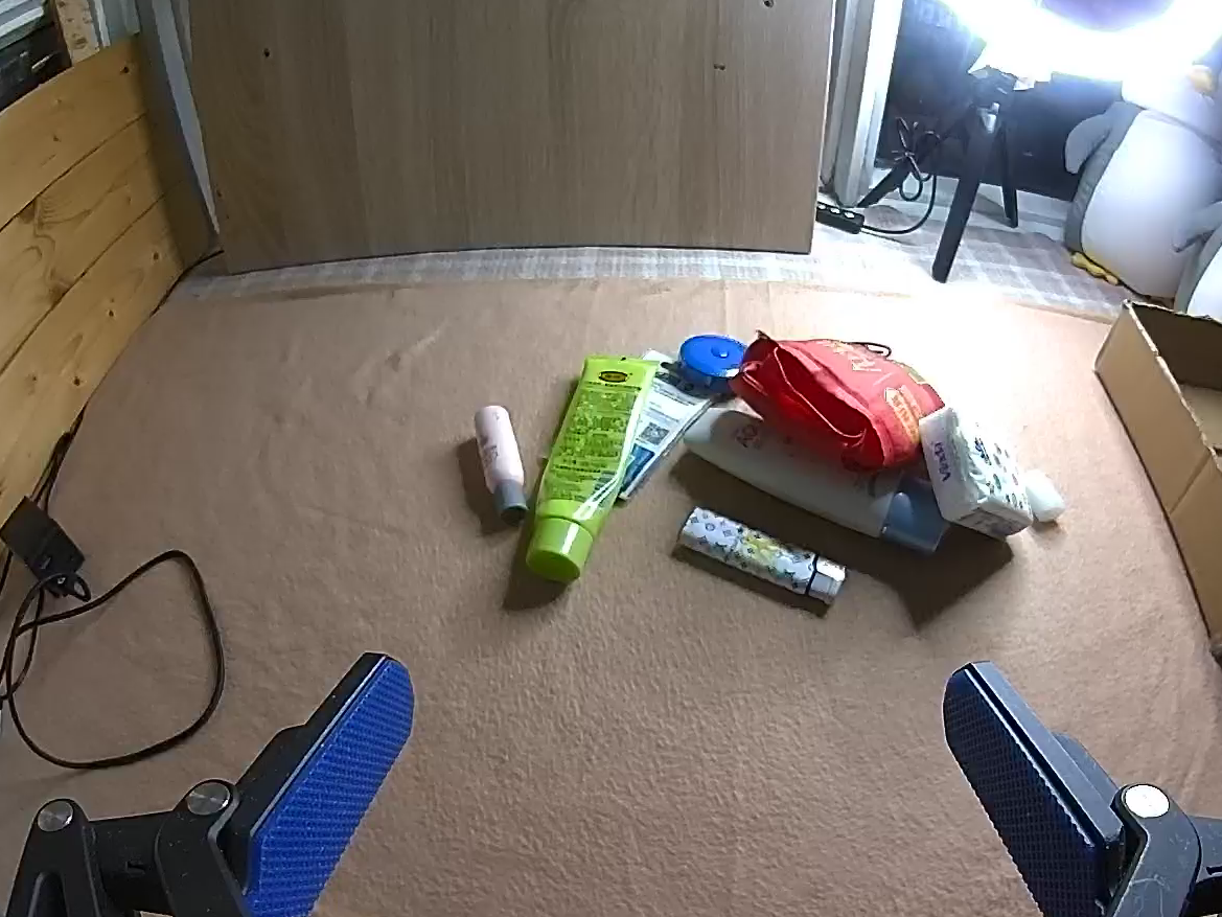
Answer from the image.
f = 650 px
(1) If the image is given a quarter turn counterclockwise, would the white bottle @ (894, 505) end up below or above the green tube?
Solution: above
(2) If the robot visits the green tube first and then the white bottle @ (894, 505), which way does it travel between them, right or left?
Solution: right
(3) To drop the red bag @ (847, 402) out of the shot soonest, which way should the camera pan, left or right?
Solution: left
